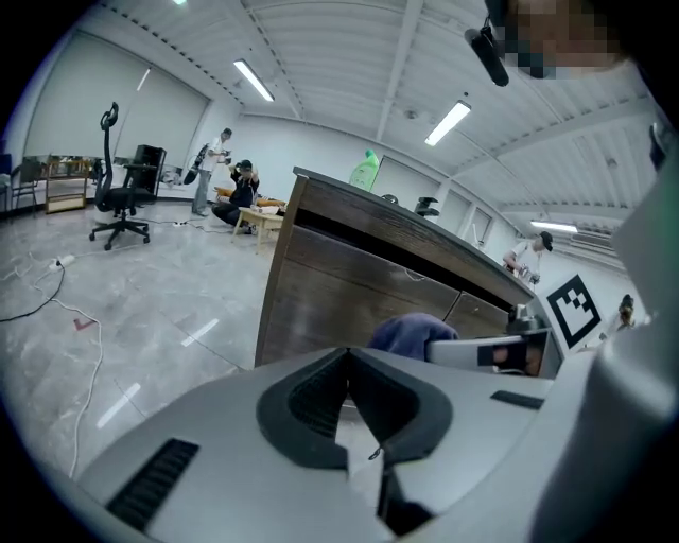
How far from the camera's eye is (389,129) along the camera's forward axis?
2.642 metres

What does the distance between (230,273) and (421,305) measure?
1436 mm

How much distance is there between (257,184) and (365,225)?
280.3 cm

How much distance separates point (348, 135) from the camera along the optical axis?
309.5cm

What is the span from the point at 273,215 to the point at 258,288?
1278mm

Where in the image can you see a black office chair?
[115, 196]

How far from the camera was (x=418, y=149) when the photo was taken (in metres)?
2.890

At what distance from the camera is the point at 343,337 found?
0.334 m

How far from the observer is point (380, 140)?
2.980 meters

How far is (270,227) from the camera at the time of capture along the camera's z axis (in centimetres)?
187.5

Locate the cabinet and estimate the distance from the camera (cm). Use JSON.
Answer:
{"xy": [340, 285], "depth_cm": 29.8}

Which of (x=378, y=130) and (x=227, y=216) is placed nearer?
(x=227, y=216)

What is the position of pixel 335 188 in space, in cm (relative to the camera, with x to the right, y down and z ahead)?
(-1.0, -13.7, 24.9)

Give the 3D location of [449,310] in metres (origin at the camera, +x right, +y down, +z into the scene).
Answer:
(0.241, 0.089, 0.316)

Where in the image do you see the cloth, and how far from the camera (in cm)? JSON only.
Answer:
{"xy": [410, 329], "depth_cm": 15.5}

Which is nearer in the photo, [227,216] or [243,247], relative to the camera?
[243,247]

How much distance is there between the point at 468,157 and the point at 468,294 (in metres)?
3.780

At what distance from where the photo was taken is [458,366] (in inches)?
4.92

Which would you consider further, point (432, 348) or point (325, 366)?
point (432, 348)

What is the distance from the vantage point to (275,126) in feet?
9.867

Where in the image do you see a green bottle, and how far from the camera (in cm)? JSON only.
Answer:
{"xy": [366, 170], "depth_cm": 51.8}
